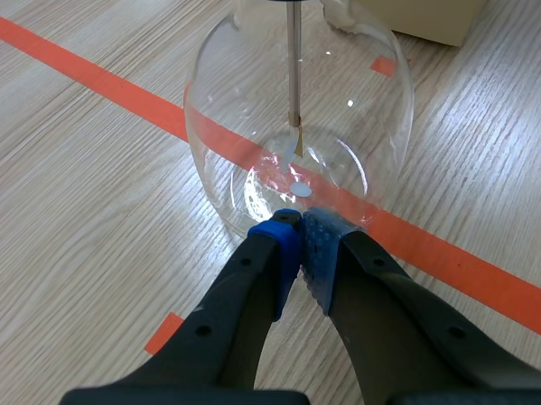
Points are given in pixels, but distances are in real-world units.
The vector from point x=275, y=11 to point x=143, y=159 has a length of 14.7 cm.
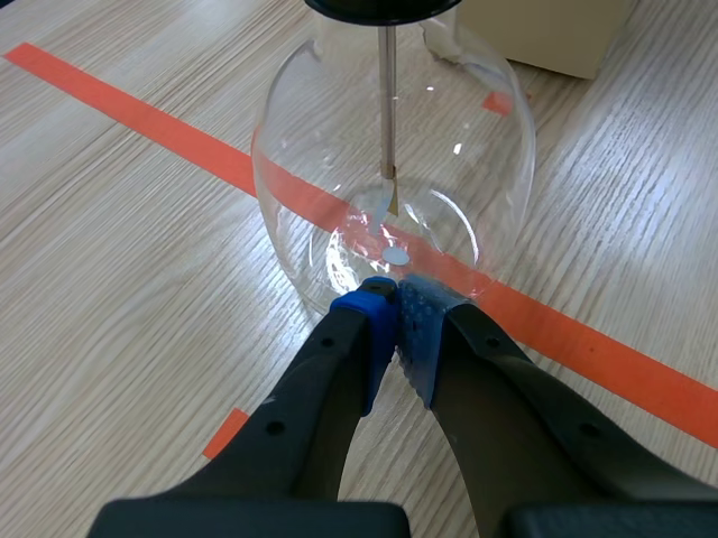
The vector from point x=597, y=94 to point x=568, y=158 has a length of 5.1 cm.
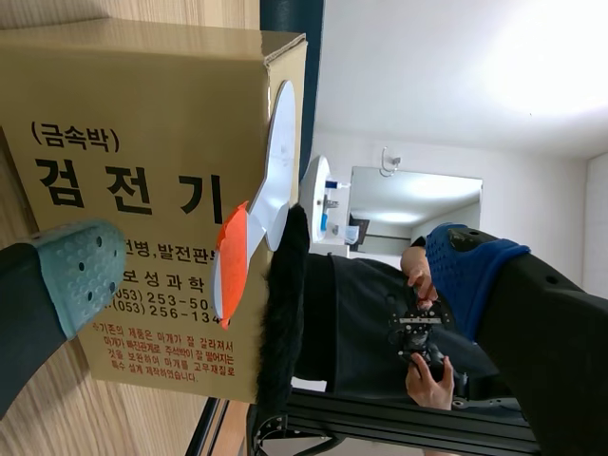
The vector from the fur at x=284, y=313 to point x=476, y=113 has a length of 230.0 cm.
